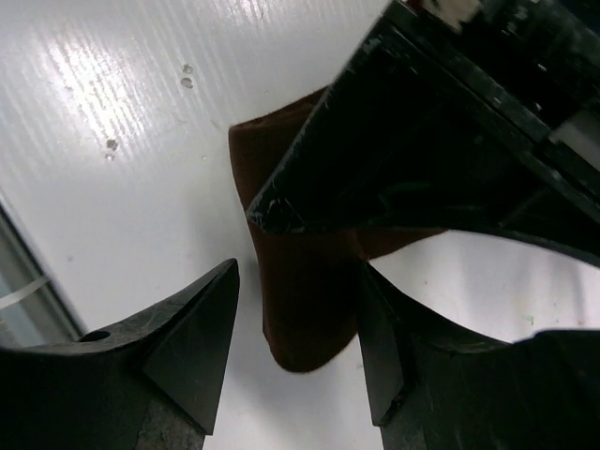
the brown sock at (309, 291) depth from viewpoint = 16 centimetres
